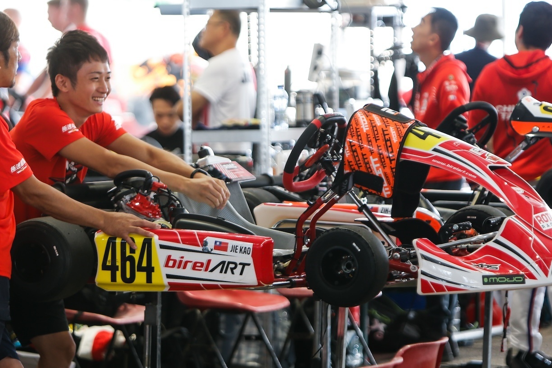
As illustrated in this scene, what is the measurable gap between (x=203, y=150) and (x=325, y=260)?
1968mm

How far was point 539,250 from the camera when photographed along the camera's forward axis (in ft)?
21.8

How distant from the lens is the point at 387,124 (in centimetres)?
709

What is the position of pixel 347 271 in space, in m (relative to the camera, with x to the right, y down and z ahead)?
(0.23, 0.28, 6.45)

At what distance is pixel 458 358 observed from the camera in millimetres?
12606

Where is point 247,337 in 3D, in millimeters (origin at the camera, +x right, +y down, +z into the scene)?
(-157, 839, 11173)

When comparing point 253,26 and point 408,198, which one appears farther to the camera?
point 253,26

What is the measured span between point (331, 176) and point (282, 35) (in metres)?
10.8

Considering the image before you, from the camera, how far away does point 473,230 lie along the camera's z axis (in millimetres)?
7541

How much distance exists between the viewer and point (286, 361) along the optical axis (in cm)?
1126

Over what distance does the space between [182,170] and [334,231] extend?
58.5 inches

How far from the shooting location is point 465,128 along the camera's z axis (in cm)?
850

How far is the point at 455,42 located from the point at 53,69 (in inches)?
475

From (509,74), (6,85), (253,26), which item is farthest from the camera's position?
(253,26)

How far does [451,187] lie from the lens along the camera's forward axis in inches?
448

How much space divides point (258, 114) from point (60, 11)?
91.7 inches

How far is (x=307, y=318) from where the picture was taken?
37.3 ft

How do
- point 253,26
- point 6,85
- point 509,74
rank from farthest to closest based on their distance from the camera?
1. point 253,26
2. point 509,74
3. point 6,85

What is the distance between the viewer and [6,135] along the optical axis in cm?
603

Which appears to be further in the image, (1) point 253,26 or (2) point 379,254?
(1) point 253,26

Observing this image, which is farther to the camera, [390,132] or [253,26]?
[253,26]

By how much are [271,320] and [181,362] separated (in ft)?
4.18

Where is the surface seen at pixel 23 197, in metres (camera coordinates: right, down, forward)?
(-0.78, 0.04, 6.32)
